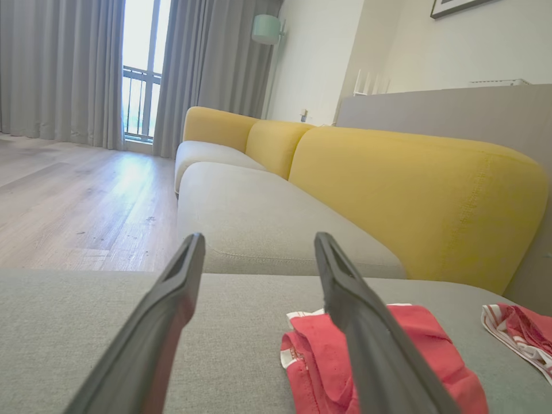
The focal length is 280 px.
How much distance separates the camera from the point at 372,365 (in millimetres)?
62

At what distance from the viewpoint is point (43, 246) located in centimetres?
99.1

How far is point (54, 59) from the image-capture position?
280.7 cm

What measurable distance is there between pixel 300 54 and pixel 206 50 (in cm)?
127.8

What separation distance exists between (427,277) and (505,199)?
0.864 ft

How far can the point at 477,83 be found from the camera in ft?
4.327

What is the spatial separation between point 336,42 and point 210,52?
1.860m

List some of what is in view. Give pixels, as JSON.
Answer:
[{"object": "window", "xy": [141, 69]}]

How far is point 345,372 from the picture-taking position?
0.213m

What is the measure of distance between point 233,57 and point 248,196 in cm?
305.0

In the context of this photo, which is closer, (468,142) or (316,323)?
(316,323)

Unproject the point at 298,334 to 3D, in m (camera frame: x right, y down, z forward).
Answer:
(0.020, 0.116, 0.251)

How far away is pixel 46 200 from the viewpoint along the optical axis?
140.8 centimetres

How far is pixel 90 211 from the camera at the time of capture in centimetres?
139.8

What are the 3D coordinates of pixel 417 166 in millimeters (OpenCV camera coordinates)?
(406, -116, 840)

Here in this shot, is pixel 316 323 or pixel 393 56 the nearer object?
pixel 316 323

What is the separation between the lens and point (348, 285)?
7.8cm

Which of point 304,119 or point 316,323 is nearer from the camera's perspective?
point 316,323
